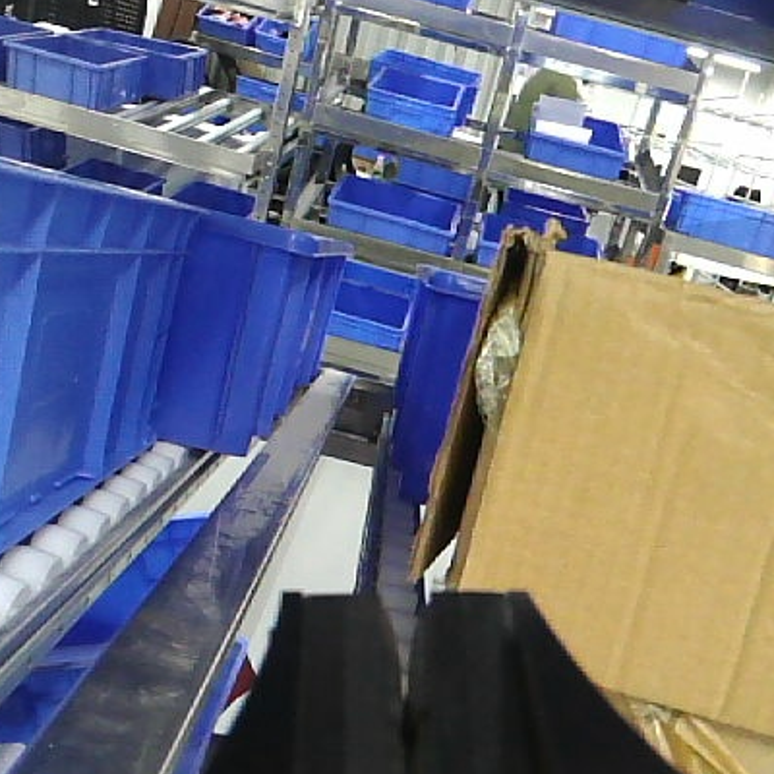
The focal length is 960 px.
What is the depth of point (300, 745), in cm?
8.5
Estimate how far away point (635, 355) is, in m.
0.349
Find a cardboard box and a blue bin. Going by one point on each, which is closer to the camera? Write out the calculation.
Cardboard box: at (755, 506), depth ≈ 34.8 cm
Blue bin: at (449, 297), depth ≈ 65.2 cm
Compare the depths: 34.8 < 65.2
Answer: cardboard box
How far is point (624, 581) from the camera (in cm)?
35.6
